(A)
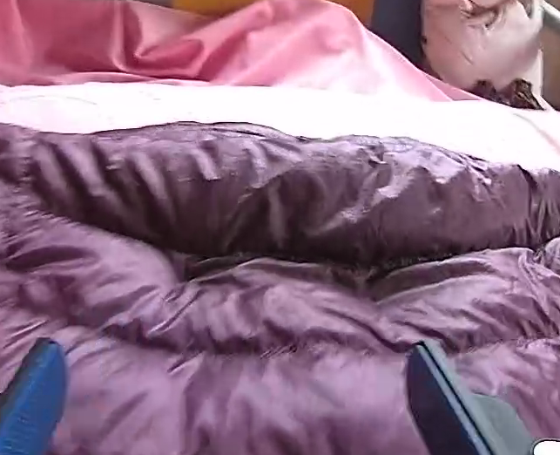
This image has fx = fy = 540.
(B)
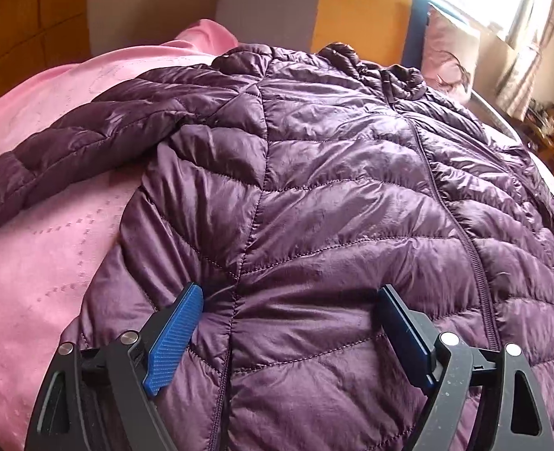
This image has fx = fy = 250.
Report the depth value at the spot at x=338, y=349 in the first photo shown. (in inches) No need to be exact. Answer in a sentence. The spot at x=338, y=349 in the first photo shown sits about 7 inches away.
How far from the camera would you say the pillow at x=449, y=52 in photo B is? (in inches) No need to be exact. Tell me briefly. 26 inches from the camera.
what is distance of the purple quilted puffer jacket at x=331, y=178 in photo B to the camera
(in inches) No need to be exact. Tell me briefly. Depth: 6 inches.
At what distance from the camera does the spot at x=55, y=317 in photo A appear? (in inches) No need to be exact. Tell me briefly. 7 inches from the camera.
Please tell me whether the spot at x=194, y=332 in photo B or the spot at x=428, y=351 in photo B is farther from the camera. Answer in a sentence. The spot at x=194, y=332 in photo B is the more distant one.
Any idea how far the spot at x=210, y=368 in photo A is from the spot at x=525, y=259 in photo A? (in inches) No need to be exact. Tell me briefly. roughly 6 inches
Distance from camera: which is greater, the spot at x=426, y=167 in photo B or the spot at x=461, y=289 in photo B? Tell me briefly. Probably the spot at x=426, y=167 in photo B.
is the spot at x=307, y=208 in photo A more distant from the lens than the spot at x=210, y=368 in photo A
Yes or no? yes
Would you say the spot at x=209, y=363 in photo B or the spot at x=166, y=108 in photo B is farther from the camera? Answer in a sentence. The spot at x=166, y=108 in photo B is further away.
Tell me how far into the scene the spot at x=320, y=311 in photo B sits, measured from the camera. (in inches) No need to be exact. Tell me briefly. Looks like 4 inches.
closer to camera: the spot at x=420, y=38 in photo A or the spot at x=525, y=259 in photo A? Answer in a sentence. The spot at x=525, y=259 in photo A is the nearer one.
